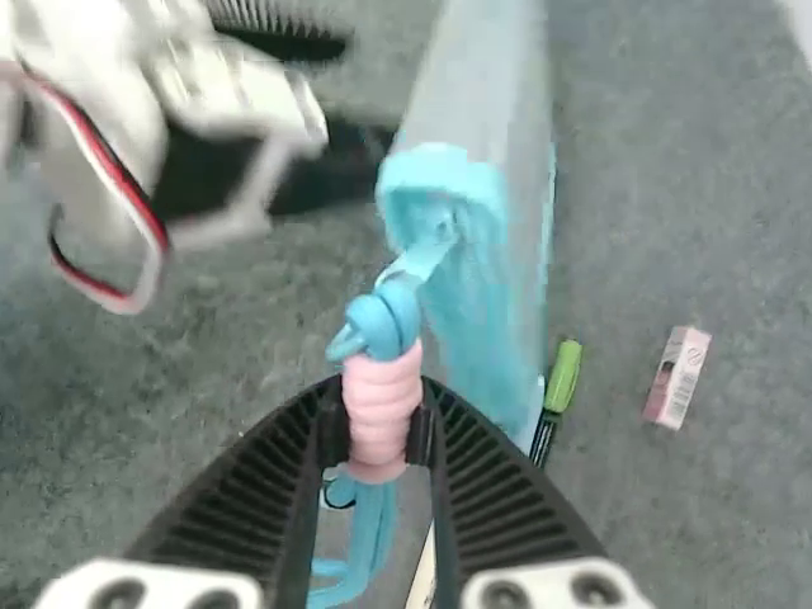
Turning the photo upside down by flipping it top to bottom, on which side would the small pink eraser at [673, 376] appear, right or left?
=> Right
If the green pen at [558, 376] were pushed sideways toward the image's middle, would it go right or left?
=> Left
